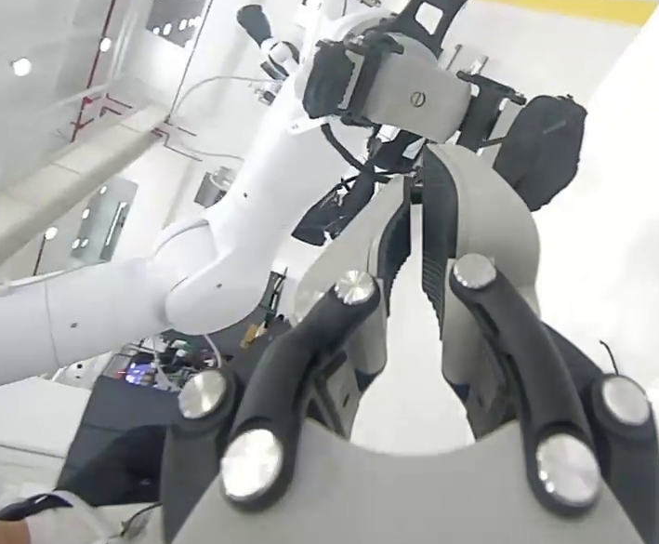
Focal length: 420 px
### Check whether point (447, 534) lies at a greater depth than point (428, 42). (Y/N)
N

### What depth would a depth sensor at the camera report for point (316, 285)? In cm, please. Just the number.
9.7

### How far is point (375, 333) from me, looking through this camera? In cm, please. Just the number.
9.0

### please estimate depth for point (86, 140)
In cm, please. Just the number.
676.4

### camera to point (36, 139) distance pls
In cm, please. Just the number.
619.6

### Need depth of point (209, 32) from the camera. In cm, please. Just the number.
671.0

